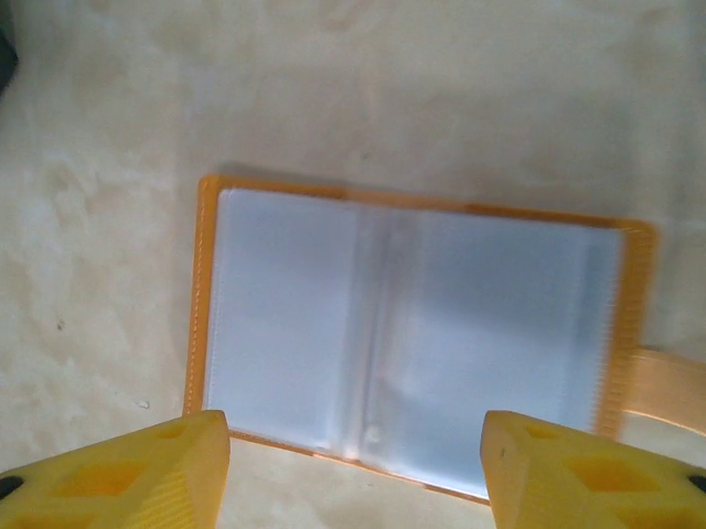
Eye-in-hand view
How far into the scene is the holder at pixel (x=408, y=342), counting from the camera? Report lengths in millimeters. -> 152mm, roughly.
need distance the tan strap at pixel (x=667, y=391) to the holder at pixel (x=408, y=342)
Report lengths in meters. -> Around 0.082m, point to point.
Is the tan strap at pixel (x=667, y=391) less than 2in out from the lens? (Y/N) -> N
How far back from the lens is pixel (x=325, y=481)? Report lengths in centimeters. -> Its depth is about 17.2cm.
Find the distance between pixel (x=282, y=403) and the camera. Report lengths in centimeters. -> Pixel (x=282, y=403) sits about 16.7cm away.
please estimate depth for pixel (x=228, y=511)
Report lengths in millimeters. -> Roughly 185mm from the viewpoint.
